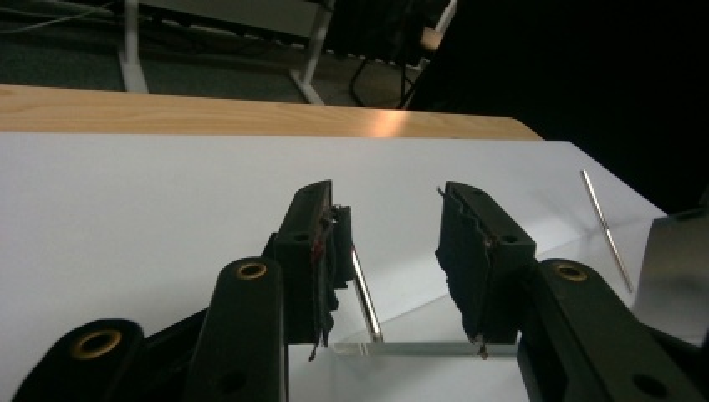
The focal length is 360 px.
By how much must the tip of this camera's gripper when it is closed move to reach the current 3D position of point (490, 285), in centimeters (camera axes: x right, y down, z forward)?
(1.8, 1.1, -3.6)

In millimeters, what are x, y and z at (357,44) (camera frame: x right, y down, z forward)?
(23, -833, 1931)

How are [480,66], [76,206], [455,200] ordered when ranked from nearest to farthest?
[455,200] < [76,206] < [480,66]

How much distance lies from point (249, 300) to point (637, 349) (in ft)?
0.192

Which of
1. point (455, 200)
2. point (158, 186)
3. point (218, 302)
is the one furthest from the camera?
point (158, 186)

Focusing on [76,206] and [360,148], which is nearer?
[76,206]

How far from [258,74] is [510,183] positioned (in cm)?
167.6

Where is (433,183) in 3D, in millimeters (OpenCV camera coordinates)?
(73, -15, 326)

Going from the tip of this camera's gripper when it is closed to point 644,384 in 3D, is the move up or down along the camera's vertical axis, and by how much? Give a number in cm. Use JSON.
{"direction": "down", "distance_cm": 1.7}

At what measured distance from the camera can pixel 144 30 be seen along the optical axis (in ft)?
5.544

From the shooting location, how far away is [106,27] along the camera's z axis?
1578 mm

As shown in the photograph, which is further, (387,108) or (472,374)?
(387,108)

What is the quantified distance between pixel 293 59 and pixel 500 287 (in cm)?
224.7

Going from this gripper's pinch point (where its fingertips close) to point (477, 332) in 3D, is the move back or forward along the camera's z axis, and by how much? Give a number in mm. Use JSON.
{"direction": "back", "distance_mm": 32}

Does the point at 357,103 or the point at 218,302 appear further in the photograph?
the point at 357,103

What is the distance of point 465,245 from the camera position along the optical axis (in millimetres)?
89

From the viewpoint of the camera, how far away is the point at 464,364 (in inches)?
7.58

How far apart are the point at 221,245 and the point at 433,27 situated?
170.6 centimetres

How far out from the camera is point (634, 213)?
0.471 m

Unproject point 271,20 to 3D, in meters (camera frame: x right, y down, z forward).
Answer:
(-0.386, -0.853, 1.715)

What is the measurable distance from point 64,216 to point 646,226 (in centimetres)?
57.8

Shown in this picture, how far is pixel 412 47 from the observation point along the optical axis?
66.75 inches

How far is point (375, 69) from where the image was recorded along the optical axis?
2516mm

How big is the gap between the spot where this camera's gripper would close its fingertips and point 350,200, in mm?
150

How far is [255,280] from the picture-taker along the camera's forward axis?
0.216 ft

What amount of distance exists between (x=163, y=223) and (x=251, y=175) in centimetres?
6.9

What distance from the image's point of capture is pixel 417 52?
168.3 cm
